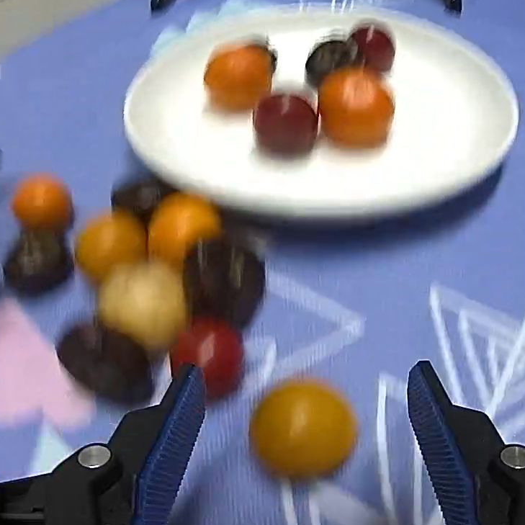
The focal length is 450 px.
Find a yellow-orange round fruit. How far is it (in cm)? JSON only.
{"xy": [303, 428], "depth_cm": 13.3}
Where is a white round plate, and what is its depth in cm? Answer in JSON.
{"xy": [479, 158], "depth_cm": 22.9}
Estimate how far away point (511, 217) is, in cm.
23.1
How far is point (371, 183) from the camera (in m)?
0.24
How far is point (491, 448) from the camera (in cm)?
7.9
